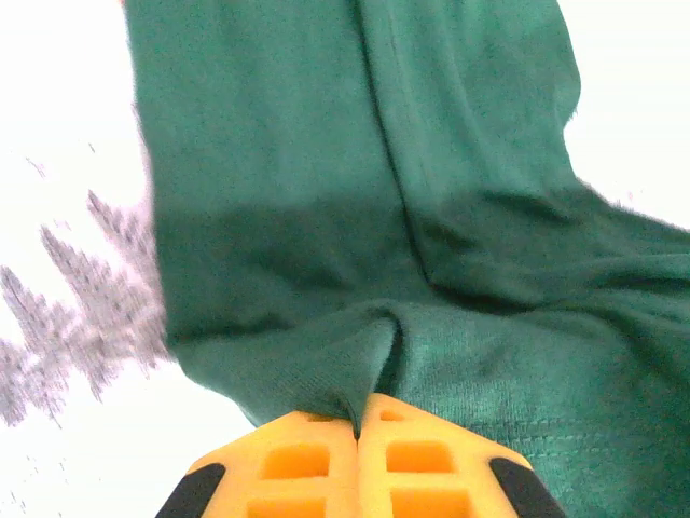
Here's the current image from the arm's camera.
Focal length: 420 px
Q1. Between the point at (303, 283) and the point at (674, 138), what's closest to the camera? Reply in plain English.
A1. Pretty sure it's the point at (303, 283).

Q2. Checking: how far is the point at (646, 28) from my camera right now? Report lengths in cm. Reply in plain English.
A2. That's 31.3 cm.

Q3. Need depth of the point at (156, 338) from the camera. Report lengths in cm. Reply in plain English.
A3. Close to 15.8 cm.

